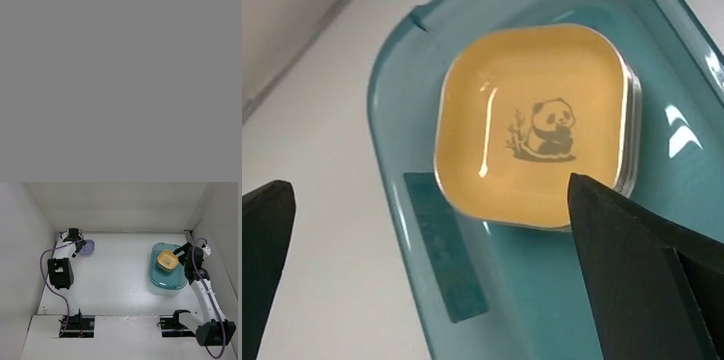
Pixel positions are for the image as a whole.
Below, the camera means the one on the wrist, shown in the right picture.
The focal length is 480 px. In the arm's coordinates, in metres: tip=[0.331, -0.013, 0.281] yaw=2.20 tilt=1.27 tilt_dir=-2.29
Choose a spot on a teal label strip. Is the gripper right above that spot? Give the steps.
Teal label strip: pixel (447, 247)
Going straight down, the gripper lands at: (646, 242)
Offset right in the image ≈ -0.140 m
Offset up in the image ≈ 0.002 m
Image right, in the arm's axes = (cos(yaw), sin(yaw)) = (cos(2.20), sin(2.20)) = (-0.589, 0.808)
Image up, in the arm's axes = (-sin(yaw), cos(yaw)) = (-0.808, -0.589)
Move = offset right · image right + offset up · image up = -0.140 · (-0.589, 0.808) + 0.002 · (-0.808, -0.589) = (0.081, -0.114) m
New position = tip + move = (0.331, -0.013) + (0.081, -0.114) = (0.412, -0.127) m
Distance to move = √(0.081² + (-0.114)²) = 0.140 m
Lined up (within 0.02 m)? 0.140 ≥ 0.02, so no
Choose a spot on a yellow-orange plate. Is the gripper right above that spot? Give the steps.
Yellow-orange plate: pixel (536, 126)
Going straight down, the gripper lands at: (646, 242)
Offset right in the image ≈ -0.051 m
Offset up in the image ≈ 0.083 m
Image right, in the arm's axes = (cos(yaw), sin(yaw)) = (cos(2.20), sin(2.20)) = (-0.589, 0.808)
Image up, in the arm's axes = (-sin(yaw), cos(yaw)) = (-0.808, -0.589)
Move = offset right · image right + offset up · image up = -0.051 · (-0.589, 0.808) + 0.083 · (-0.808, -0.589) = (-0.037, -0.090) m
New position = tip + move = (0.331, -0.013) + (-0.037, -0.090) = (0.294, -0.103) m
Distance to move = √((-0.037)² + (-0.090)²) = 0.097 m
Lined up (within 0.02 m)? 0.097 ≥ 0.02, so no
